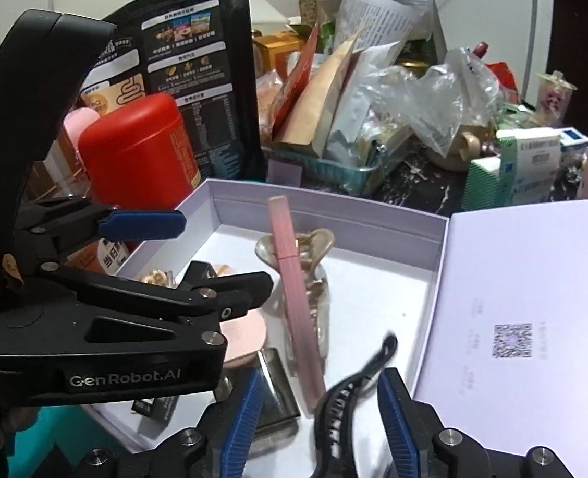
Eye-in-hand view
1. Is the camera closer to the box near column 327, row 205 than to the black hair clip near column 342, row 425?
No.
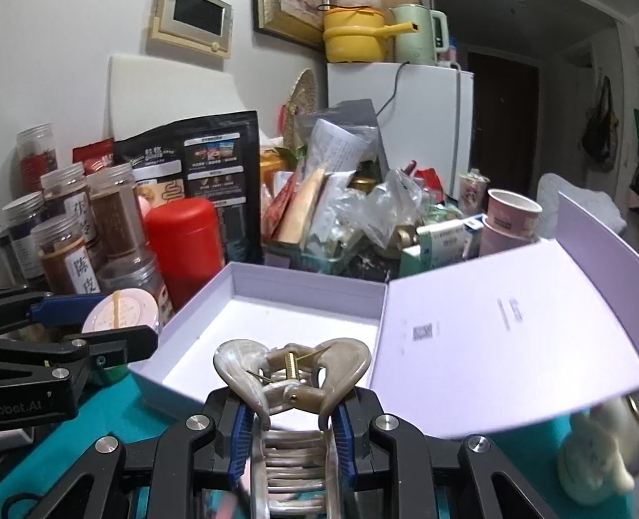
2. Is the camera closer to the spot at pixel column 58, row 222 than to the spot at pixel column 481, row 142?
Yes.
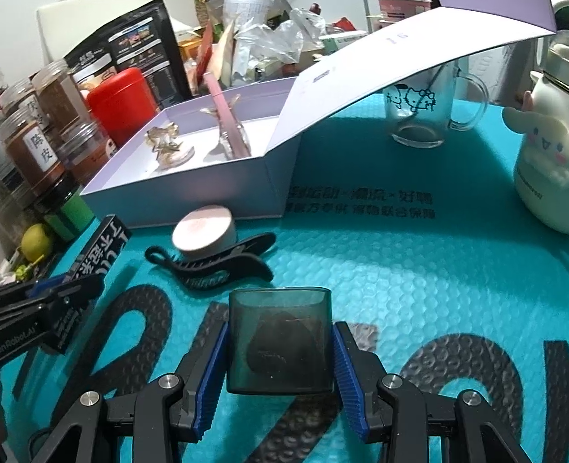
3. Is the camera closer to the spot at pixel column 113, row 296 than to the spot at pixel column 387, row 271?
No.
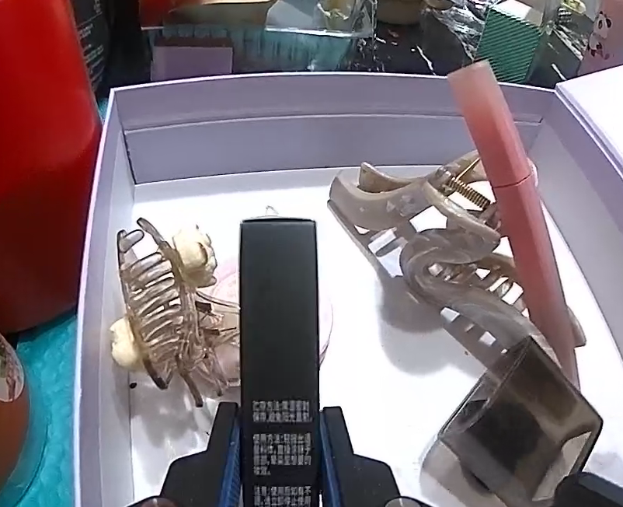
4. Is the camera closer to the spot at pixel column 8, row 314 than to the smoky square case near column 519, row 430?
No.
